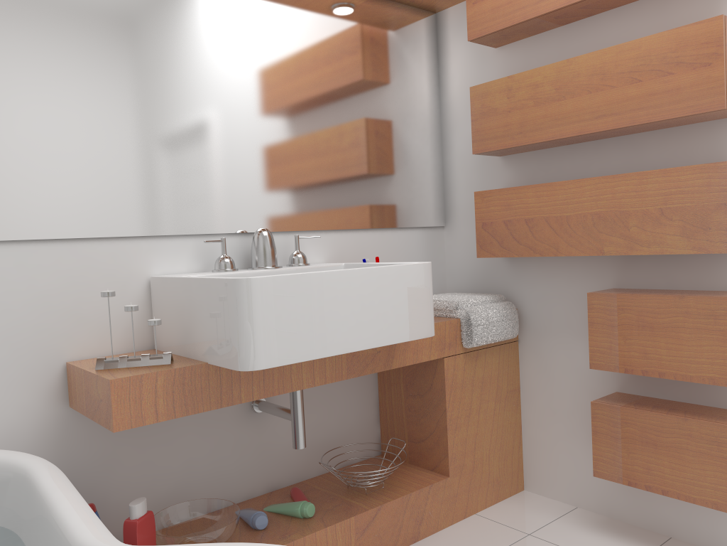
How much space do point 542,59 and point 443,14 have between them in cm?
55

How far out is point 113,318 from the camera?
179cm

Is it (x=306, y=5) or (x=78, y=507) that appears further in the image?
(x=306, y=5)

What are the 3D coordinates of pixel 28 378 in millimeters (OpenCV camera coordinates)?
(-880, 276, 1651)

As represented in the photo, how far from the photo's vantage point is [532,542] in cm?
203

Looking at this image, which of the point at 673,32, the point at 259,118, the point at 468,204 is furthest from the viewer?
the point at 468,204

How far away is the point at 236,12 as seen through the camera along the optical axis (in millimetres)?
2026

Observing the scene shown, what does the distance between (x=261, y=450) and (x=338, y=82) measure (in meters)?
1.32

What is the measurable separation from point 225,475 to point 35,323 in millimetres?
756

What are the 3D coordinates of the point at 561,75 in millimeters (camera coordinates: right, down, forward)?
(634, -634, 2019)

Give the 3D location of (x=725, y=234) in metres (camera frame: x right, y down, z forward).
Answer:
(0.97, -0.10, 1.68)

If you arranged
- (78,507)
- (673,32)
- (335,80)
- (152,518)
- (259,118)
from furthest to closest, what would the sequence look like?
(335,80)
(259,118)
(673,32)
(152,518)
(78,507)

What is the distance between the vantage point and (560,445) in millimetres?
2307

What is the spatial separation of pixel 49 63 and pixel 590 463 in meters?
2.12

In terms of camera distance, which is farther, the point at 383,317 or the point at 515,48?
the point at 515,48

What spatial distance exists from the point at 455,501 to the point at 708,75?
154 cm

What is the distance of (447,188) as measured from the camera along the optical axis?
264 centimetres

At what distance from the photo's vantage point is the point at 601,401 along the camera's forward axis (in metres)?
2.02

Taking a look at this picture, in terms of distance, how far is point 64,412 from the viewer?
1708 mm

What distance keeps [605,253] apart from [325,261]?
0.94 metres

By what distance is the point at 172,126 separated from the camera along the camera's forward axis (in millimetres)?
1891

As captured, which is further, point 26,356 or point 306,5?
point 306,5

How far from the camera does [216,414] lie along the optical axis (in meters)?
2.00
